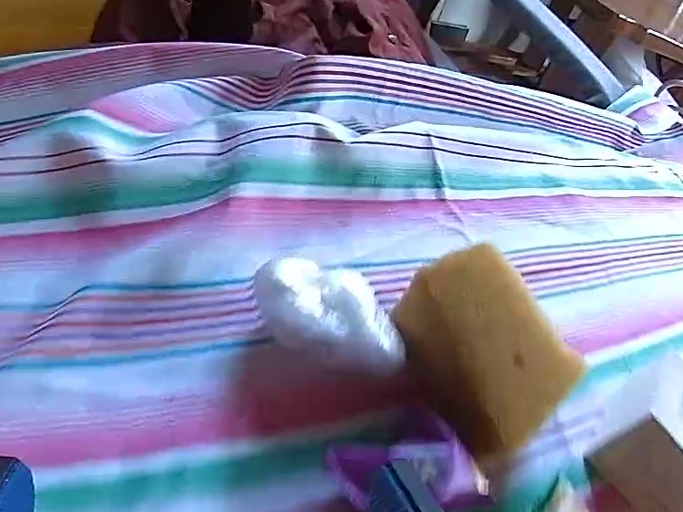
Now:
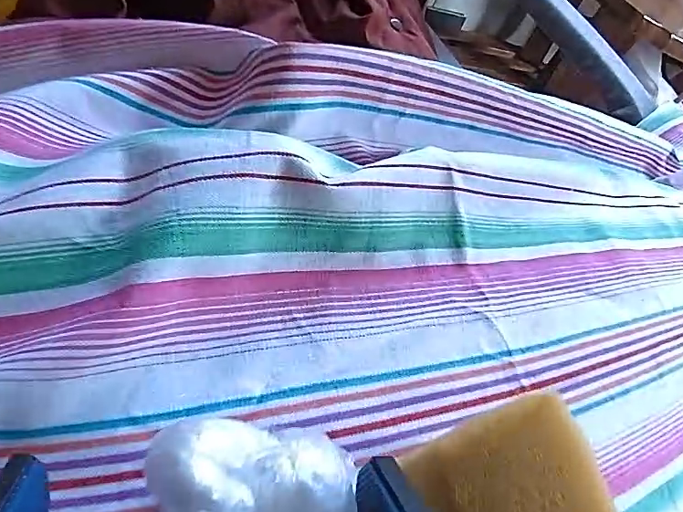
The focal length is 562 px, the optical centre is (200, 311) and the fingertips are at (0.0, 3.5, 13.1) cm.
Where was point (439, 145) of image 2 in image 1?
[423, 120]
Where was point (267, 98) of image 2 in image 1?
[301, 93]
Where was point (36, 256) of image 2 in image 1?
[165, 185]
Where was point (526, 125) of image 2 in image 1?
[496, 108]
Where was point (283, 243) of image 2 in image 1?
[320, 179]
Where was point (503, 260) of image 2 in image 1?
[474, 198]
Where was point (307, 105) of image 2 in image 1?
[329, 97]
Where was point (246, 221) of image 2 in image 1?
[296, 164]
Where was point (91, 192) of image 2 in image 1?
[197, 147]
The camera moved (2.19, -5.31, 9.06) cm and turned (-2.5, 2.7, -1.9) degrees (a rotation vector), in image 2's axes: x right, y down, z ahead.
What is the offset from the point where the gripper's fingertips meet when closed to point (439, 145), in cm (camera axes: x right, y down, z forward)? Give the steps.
In image 1: (423, 120)
Lens distortion: too large to triangulate
Depth ~ 22.1 cm
Right of the camera ~ 10.4 cm
Down from the camera ~ -7.2 cm
From the fingertips = (right, down, depth) - fingertips = (10.4, -7.2, 22.1) - (0.0, 3.5, 13.1) = (10.4, -10.7, 9.0) cm
Would the fingertips close on that exact spot? no
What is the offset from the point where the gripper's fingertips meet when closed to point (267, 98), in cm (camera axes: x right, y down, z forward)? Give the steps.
In image 1: (301, 93)
Lens distortion: too large to triangulate
Depth ~ 20.0 cm
Right of the camera ~ 2.5 cm
Down from the camera ~ -8.1 cm
From the fingertips = (right, down, depth) - fingertips = (2.5, -8.1, 20.0) - (0.0, 3.5, 13.1) = (2.5, -11.6, 6.9) cm
Would the fingertips close on that exact spot? no
